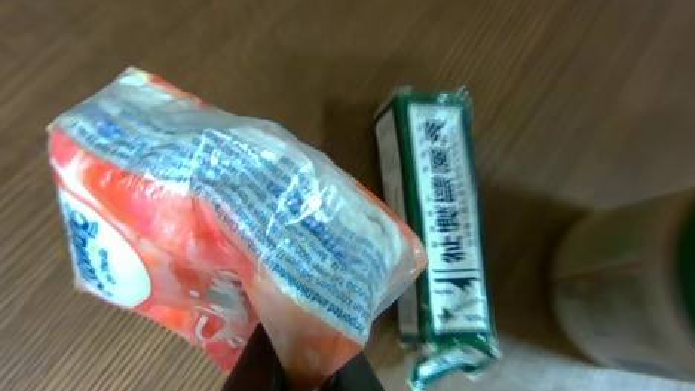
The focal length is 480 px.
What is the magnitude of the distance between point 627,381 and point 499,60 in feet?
0.51

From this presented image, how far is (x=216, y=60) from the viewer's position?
0.20m

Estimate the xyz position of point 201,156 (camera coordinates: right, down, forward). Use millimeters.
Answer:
(-25, -7, 80)

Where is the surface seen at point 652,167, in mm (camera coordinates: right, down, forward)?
(154, -15, 258)

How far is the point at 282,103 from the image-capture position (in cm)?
20.7

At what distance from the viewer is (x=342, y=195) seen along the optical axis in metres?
0.08

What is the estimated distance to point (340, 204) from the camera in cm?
8.3

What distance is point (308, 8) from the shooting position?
0.731 ft

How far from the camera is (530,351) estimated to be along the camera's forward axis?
0.697ft

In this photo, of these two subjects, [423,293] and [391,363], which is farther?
[391,363]

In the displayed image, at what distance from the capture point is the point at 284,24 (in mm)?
217

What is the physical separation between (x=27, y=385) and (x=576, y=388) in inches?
8.34

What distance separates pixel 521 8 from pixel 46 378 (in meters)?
0.27

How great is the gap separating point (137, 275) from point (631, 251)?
16.6cm

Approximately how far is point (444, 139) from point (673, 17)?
0.677ft

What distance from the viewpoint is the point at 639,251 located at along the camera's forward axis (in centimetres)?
17.5

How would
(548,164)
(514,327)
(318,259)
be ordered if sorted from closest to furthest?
(318,259), (514,327), (548,164)

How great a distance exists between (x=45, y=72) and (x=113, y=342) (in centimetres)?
10.9

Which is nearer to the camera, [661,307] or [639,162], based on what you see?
[661,307]

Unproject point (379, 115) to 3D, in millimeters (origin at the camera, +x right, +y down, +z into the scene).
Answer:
(13, -35, 207)

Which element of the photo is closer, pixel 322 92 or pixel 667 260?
pixel 667 260

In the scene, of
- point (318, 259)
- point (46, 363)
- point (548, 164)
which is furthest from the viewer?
point (548, 164)

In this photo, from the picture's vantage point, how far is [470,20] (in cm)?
24.9
